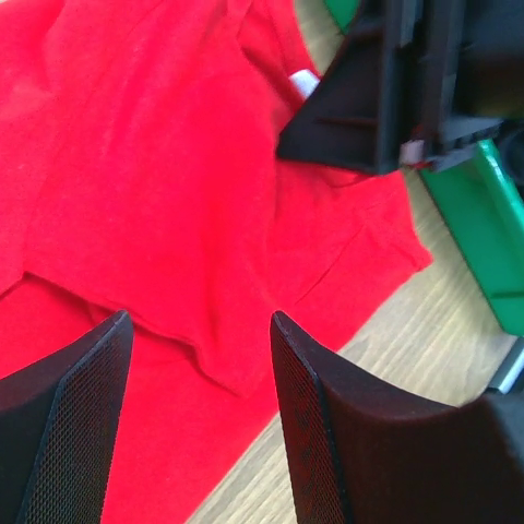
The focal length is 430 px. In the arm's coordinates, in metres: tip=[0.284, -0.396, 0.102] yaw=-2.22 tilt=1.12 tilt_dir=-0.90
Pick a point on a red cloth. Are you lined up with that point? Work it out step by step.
Red cloth: at (74, 168)
Going straight down, the gripper lands at: (140, 327)
Gap right in the image: about -0.033 m
Gap up in the image: about 0.079 m
Image right, in the arm's axes = (cos(yaw), sin(yaw)) = (cos(-2.22), sin(-2.22)) = (-0.605, -0.797)
Image up, in the arm's axes = (-sin(yaw), cos(yaw)) = (0.797, -0.605)
Move = gap right * image right + gap up * image up = -0.033 * (-0.605, -0.797) + 0.079 * (0.797, -0.605) = (0.083, -0.021) m
Goal = tip + move = (0.284, -0.396) + (0.083, -0.021) = (0.367, -0.417) m
Distance to move = sqrt(0.083^2 + (-0.021)^2) = 0.086 m
Lined up (within 0.02 m)? 0.086 >= 0.02, so no
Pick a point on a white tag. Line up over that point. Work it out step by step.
White tag: at (302, 79)
Going straight down, the gripper lands at: (140, 327)
Gap right in the image: about 0.104 m
Gap up in the image: about 0.164 m
Image right, in the arm's axes = (cos(yaw), sin(yaw)) = (cos(-2.22), sin(-2.22)) = (-0.605, -0.797)
Image up, in the arm's axes = (-sin(yaw), cos(yaw)) = (0.797, -0.605)
Move = gap right * image right + gap up * image up = 0.104 * (-0.605, -0.797) + 0.164 * (0.797, -0.605) = (0.068, -0.182) m
Goal = tip + move = (0.284, -0.396) + (0.068, -0.182) = (0.352, -0.578) m
Distance to move = sqrt(0.068^2 + (-0.182)^2) = 0.194 m
Lined up to begin with (within 0.02 m)? 0.194 >= 0.02, so no
